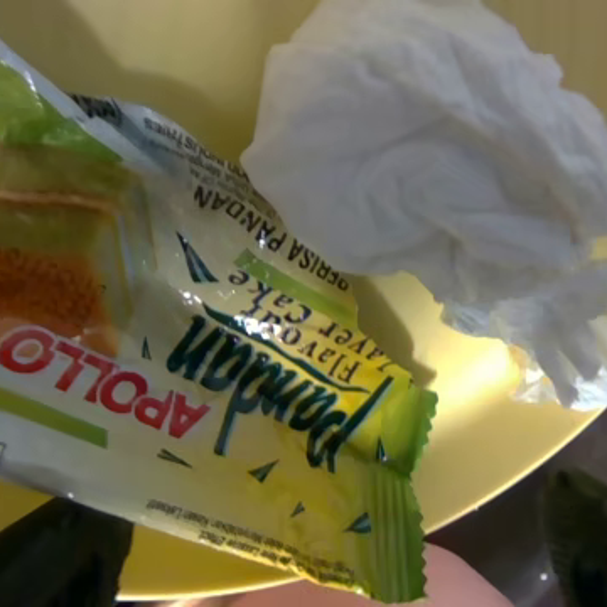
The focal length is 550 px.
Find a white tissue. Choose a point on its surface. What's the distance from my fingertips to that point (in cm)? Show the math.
Where the fingertips would meet: at (326, 498), depth ≈ 9.5 cm
White tissue: at (430, 161), depth ≈ 7.2 cm
Ahead = object depth − fingertip depth = 7.2 − 9.5 = -2.3 cm
Right of the fingertips ≈ 1.4 cm
Down from the fingertips ≈ -5.3 cm
Total distance = √(ahead² + right² + down²) = √((-2.3)² + 1.4² + (-5.3)²) = 5.9 cm
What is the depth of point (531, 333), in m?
0.10
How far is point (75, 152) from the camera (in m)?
0.07
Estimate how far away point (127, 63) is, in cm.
7.9
